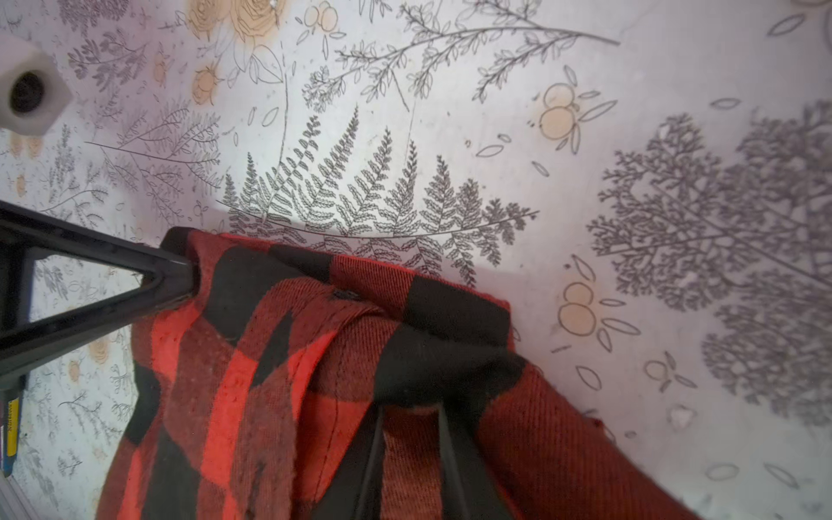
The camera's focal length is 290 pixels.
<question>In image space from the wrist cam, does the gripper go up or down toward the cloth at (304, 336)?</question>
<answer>up</answer>
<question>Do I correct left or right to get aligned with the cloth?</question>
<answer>left</answer>
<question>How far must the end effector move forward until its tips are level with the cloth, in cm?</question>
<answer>1.3 centimetres</answer>
